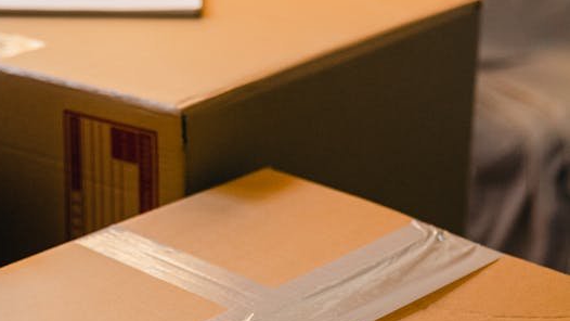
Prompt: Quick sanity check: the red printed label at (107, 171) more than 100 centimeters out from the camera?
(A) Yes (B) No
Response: (A) Yes

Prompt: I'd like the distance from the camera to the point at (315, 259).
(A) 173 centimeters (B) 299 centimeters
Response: (A) 173 centimeters

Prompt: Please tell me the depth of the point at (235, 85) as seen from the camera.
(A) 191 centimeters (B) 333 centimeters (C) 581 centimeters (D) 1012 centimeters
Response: (A) 191 centimeters

